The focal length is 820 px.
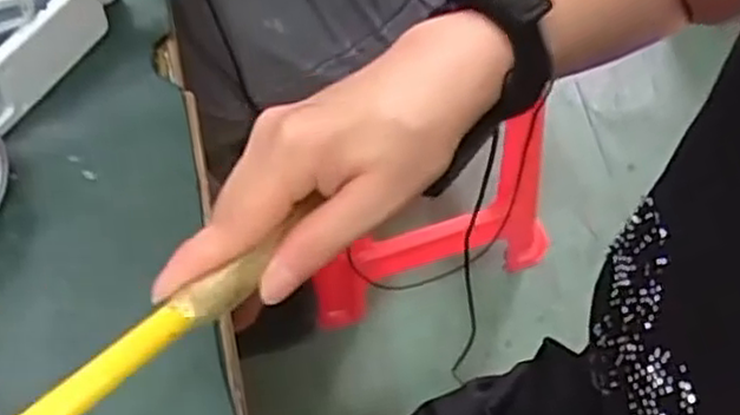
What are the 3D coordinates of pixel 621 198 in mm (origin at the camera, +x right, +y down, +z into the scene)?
(399, -13, 1302)

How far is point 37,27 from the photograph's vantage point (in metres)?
0.420

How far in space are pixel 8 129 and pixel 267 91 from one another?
29.3 cm

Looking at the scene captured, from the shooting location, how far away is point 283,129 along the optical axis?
0.999 ft

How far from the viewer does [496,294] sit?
3.817ft

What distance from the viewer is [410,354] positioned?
114.9 cm

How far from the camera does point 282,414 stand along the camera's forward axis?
106.3 centimetres

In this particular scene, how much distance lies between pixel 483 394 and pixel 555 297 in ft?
2.214

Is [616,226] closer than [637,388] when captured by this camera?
No

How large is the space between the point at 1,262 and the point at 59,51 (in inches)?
4.72

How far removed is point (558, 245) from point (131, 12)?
87.6 centimetres

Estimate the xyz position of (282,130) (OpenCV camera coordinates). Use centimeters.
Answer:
(-3.2, -2.9, 30.4)

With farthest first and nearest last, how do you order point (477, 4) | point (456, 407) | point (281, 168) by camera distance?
1. point (456, 407)
2. point (477, 4)
3. point (281, 168)

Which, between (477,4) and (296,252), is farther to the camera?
(477,4)

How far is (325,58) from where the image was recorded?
27.44 inches

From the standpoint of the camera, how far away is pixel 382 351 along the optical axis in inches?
44.64

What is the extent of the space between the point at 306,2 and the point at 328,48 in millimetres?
42

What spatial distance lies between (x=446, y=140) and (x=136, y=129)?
0.184 metres

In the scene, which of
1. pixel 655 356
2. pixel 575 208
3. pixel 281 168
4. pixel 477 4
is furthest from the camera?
pixel 575 208

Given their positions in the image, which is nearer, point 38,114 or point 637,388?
point 637,388

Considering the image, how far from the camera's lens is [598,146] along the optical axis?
1237 millimetres

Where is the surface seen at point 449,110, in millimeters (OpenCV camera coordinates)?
(32, -39, 331)

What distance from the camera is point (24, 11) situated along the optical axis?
0.412m
